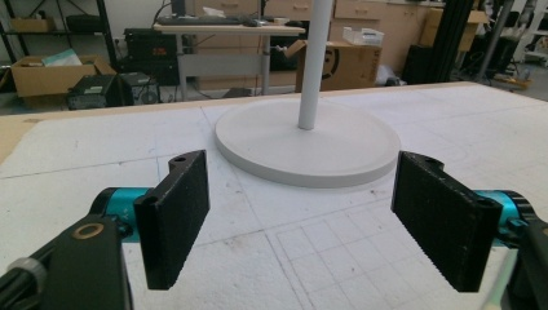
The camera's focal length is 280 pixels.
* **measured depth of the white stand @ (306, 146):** 28.7 cm
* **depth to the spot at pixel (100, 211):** 7.7 cm
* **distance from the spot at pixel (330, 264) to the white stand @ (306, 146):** 13.7 cm
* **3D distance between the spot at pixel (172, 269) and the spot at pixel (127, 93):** 170.1 cm
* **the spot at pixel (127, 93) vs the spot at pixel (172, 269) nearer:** the spot at pixel (172, 269)
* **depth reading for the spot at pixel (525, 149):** 33.4 cm
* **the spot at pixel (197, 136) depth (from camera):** 31.7 cm
